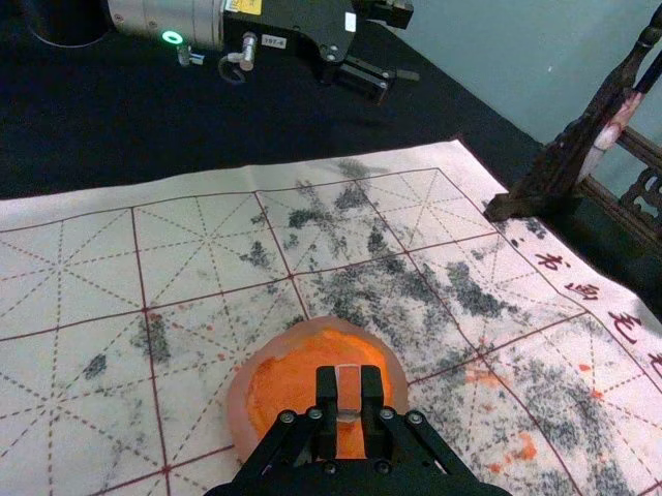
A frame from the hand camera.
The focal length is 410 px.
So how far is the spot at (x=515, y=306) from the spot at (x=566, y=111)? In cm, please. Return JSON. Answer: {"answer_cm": 28.2}
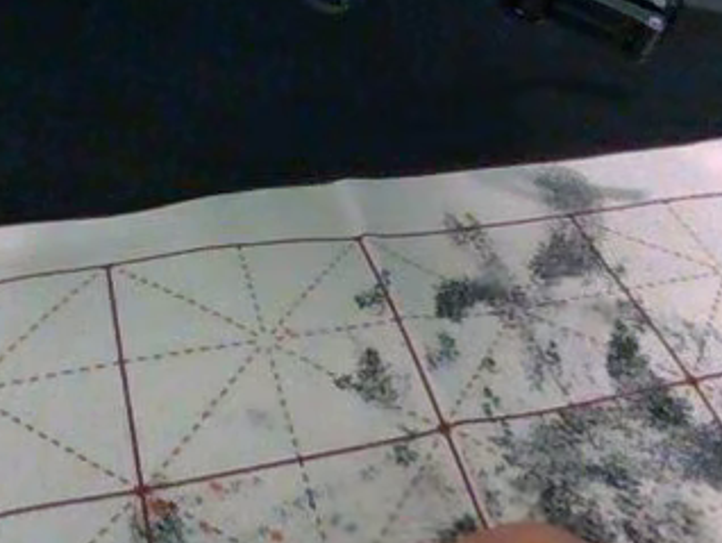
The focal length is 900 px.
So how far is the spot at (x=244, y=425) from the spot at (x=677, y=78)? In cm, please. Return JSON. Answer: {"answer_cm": 33.3}
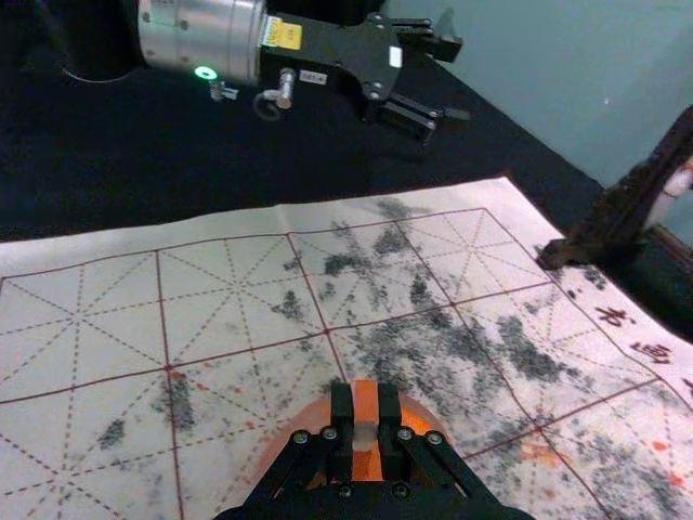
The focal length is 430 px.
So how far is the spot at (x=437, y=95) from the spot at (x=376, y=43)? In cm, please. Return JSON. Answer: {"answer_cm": 32.8}
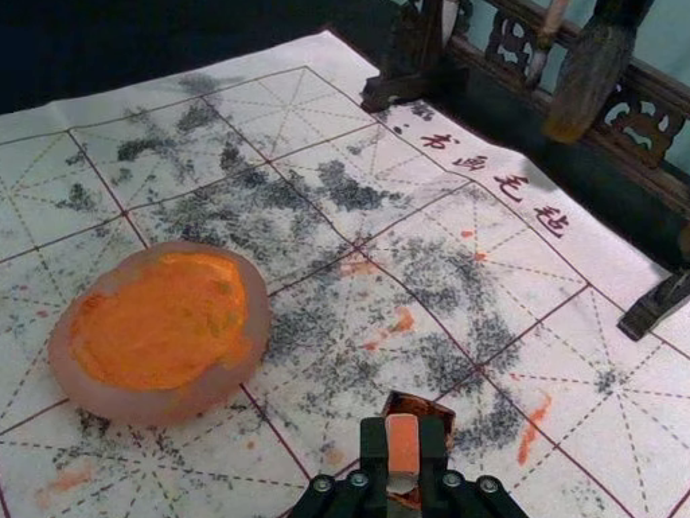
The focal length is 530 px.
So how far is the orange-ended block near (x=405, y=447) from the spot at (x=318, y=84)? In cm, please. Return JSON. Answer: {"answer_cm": 35.5}
